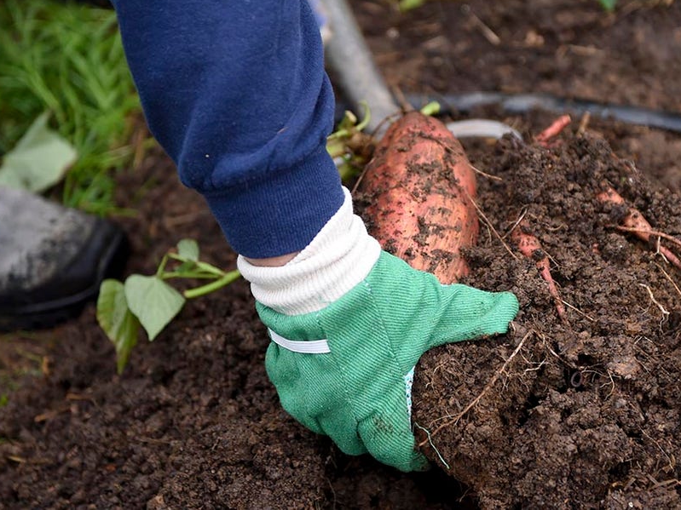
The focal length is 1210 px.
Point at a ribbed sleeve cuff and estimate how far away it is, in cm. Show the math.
Pixel: (279, 208)
Opposite edges: (223, 232), (340, 182)
Size in the image = √((340 − 223)² + (232 − 182)²) = 127 px
Physical size ≈ 7.9 cm
Distance from the camera = focal length × physical size ÷ size in the image = 1210 × 7.9 ÷ 127 = 75.3 cm
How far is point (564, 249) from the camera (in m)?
0.86
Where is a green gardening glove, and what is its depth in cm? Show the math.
Pixel: (374, 355)
Opposite edges: (285, 409), (510, 293)
Size in the image = √((510 − 285)² + (409 − 293)²) = 253 px
Physical size ≈ 16.8 cm
Distance from the camera = focal length × physical size ÷ size in the image = 1210 × 16.8 ÷ 253 = 80.3 cm
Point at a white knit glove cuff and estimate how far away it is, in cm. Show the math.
Pixel: (318, 266)
Opposite edges: (258, 301), (370, 235)
Size in the image = √((370 − 258)² + (301 − 235)²) = 130 px
Physical size ≈ 8.3 cm
Distance from the camera = focal length × physical size ÷ size in the image = 1210 × 8.3 ÷ 130 = 77.3 cm
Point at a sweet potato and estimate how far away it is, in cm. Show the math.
Pixel: (423, 197)
Opposite edges: (405, 115), (443, 283)
Size in the image = √((443 − 405)² + (283 − 115)²) = 172 px
Physical size ≈ 12.5 cm
Distance from the camera = focal length × physical size ÷ size in the image = 1210 × 12.5 ÷ 172 = 87.9 cm
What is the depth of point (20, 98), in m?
1.28
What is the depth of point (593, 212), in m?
0.88
